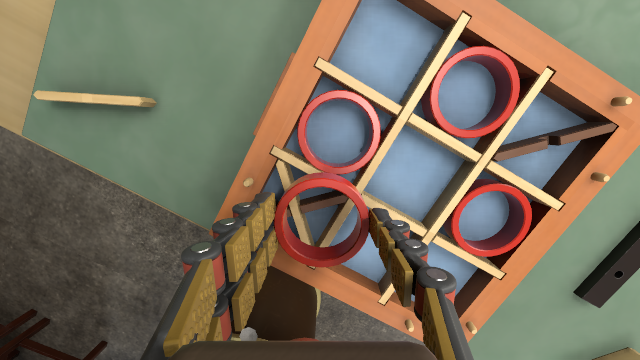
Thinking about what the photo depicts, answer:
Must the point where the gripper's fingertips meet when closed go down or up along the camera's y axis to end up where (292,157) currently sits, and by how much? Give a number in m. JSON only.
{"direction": "up", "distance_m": 0.053}

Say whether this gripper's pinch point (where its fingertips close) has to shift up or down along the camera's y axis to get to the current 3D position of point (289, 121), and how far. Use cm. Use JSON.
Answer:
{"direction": "up", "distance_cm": 8.2}

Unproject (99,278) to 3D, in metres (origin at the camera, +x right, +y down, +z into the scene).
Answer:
(-1.111, 0.496, 1.254)

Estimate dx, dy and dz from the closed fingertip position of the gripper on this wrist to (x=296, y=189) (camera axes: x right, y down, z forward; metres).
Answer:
(-0.017, -0.028, 0.006)

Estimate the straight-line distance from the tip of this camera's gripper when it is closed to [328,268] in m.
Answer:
0.085

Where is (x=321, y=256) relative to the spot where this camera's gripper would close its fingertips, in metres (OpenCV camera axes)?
(0.000, 0.024, 0.024)

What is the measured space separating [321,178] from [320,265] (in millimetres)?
66

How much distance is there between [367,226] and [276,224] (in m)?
0.065

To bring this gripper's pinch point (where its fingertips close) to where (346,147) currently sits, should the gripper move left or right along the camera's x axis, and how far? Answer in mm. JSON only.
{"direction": "right", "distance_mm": 23}

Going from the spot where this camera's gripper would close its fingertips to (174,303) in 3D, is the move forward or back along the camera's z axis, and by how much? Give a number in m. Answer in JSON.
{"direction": "back", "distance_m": 0.094}

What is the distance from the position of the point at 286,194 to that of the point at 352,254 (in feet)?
0.215

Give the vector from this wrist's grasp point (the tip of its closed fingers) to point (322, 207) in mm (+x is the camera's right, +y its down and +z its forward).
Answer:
(1, -10, 55)

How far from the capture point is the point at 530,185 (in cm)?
21.0

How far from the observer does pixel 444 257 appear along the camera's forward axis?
0.250 meters

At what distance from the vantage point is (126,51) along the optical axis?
0.739 feet

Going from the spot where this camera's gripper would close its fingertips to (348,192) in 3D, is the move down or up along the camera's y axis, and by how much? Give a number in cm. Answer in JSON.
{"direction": "up", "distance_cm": 2.6}

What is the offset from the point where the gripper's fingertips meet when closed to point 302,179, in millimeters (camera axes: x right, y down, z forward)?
(-14, -35, 13)

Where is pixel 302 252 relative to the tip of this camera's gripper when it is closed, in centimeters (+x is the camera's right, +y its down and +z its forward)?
(-1.4, 2.0, 2.2)

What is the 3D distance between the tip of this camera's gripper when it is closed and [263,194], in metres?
0.047

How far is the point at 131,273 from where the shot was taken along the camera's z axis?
1.242m
